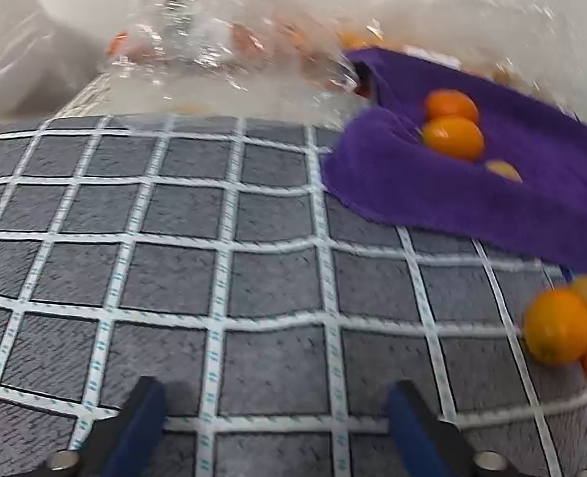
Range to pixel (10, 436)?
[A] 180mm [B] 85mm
[B] 85mm
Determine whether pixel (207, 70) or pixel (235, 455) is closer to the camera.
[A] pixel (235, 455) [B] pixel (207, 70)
[A] pixel (235, 455)
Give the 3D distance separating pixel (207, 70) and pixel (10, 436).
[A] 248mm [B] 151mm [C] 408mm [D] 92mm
[A] 248mm
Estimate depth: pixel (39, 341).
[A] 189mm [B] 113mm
[B] 113mm
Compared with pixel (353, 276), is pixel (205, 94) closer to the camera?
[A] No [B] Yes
[A] No
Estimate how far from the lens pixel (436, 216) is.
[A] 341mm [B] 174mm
[B] 174mm
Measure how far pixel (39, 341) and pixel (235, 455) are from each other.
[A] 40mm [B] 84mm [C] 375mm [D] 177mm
[B] 84mm
